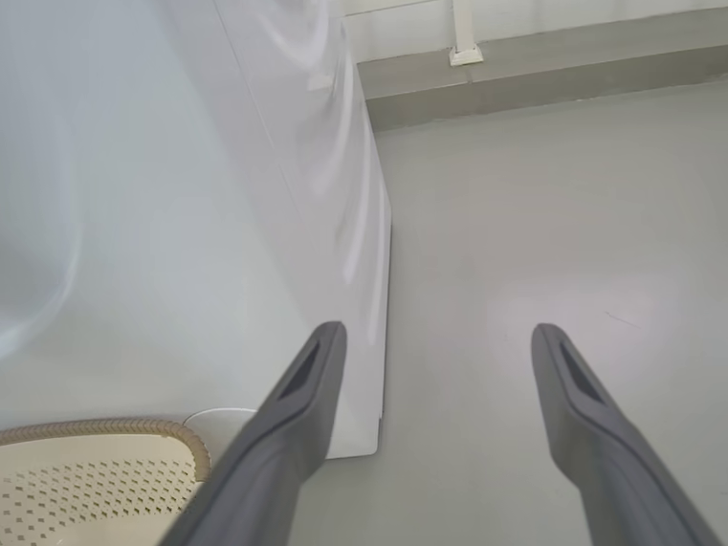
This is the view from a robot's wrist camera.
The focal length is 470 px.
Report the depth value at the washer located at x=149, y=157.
~257 millimetres

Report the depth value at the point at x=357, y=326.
~446 millimetres

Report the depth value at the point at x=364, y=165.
~611 millimetres

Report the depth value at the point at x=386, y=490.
~455 millimetres

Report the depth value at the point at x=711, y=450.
~395 millimetres

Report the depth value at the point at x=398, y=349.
~589 millimetres

